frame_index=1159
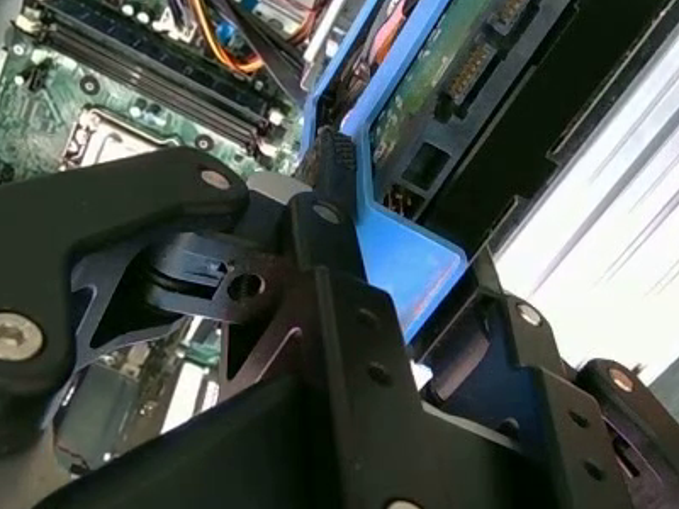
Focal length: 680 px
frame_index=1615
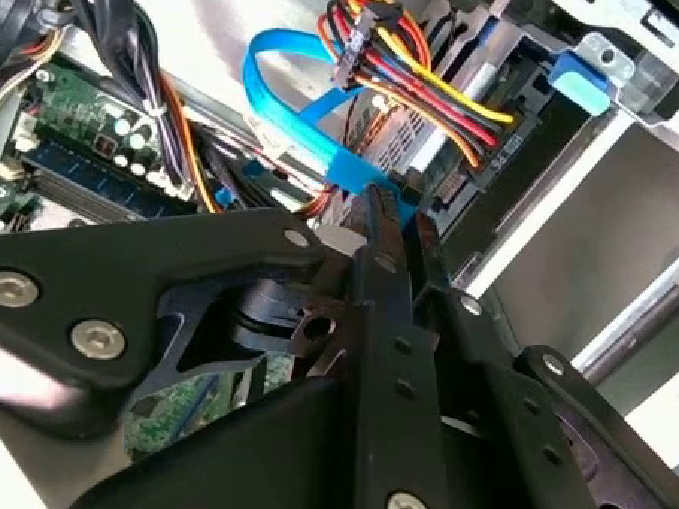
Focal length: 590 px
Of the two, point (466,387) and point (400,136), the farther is point (400,136).
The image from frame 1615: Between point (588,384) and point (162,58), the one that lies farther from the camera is point (162,58).
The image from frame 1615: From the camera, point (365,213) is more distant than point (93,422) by 7.9 centimetres.
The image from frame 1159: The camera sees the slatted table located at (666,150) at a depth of 43.6 centimetres.
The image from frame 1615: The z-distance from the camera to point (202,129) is 26.4 centimetres.
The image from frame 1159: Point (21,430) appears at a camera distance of 6.7 centimetres.
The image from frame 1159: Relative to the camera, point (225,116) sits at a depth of 40.0 centimetres.
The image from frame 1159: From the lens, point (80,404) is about 42.6 centimetres away.
